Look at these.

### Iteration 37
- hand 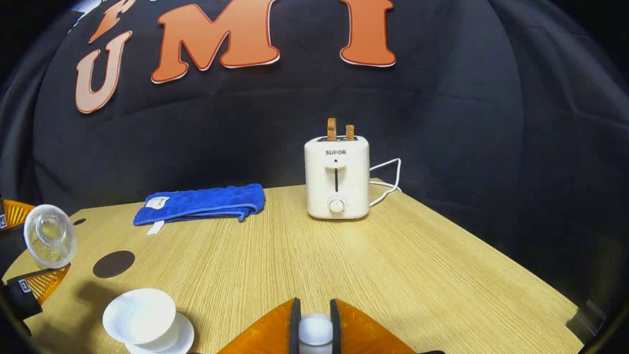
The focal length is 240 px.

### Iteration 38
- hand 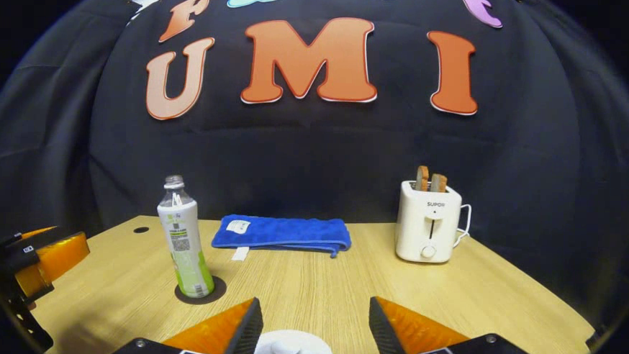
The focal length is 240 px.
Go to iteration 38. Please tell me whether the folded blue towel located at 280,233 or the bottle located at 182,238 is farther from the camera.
the folded blue towel

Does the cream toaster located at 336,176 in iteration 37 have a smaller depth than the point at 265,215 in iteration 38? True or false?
true

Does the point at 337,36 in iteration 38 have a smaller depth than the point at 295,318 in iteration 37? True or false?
false

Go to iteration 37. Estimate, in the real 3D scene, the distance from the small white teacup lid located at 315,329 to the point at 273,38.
661 mm

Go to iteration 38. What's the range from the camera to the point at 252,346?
94 mm

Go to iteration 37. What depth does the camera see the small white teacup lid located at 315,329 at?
99 mm

